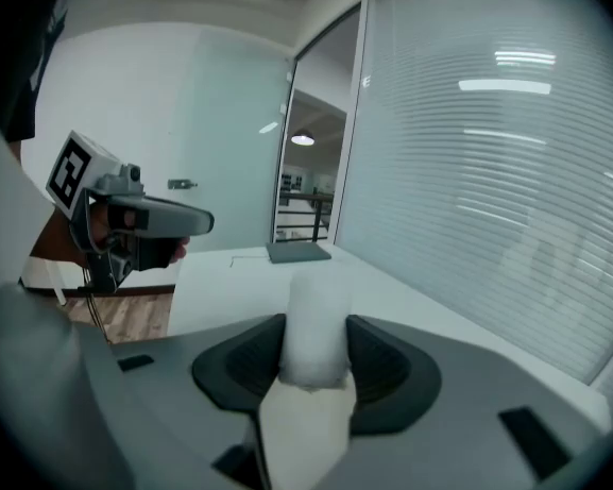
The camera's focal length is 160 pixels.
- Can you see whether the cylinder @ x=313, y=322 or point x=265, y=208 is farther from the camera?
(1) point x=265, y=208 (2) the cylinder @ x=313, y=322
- (1)
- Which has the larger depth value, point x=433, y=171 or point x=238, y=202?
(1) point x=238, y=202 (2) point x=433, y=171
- (1)
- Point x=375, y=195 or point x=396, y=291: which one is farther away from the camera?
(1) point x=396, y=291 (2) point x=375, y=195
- (2)
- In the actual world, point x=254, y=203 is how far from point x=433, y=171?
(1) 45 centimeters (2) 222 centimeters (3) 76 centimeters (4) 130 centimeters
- (4)
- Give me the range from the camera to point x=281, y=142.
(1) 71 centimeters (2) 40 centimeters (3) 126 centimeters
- (3)
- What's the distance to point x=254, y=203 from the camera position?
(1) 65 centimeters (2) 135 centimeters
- (2)
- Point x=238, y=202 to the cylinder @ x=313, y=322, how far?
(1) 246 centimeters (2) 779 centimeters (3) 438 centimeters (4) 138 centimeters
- (4)
